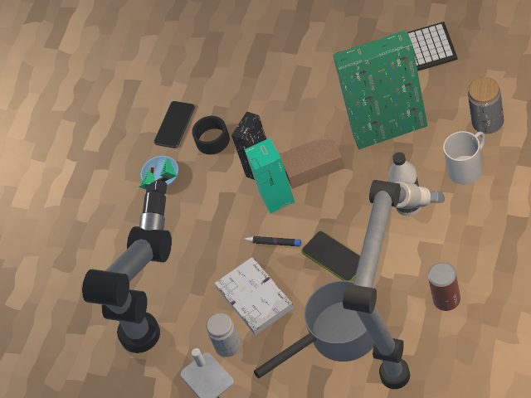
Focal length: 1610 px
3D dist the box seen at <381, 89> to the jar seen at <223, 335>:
0.73 m
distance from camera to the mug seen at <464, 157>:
4.07 m
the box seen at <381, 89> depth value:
3.97 m
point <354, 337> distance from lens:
3.84 m
